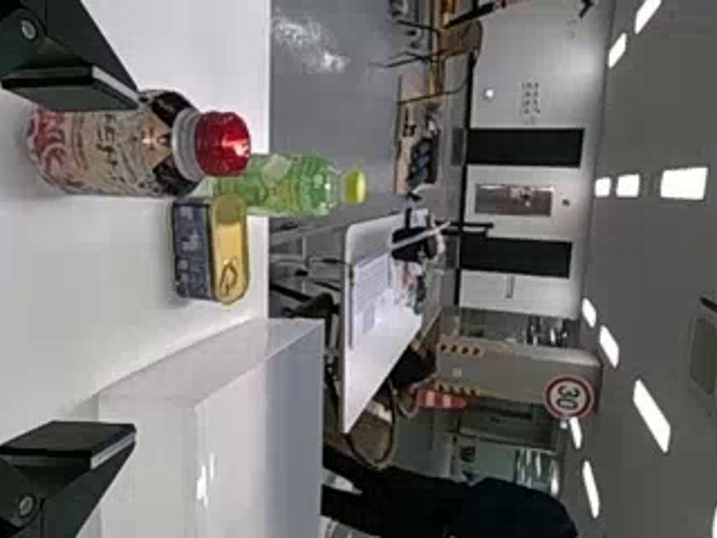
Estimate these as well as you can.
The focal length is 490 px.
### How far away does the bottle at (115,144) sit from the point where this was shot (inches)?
The camera is 10.6 in from the bottle at (115,144).

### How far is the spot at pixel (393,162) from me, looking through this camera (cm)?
It's 468.1 cm away.

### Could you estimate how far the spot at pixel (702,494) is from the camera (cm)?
About 363.4 cm from the camera.

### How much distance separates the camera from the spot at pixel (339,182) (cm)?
I'd estimate 46.6 cm.

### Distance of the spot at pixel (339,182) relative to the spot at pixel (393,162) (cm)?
Looks like 433.4 cm.

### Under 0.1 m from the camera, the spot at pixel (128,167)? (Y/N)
N

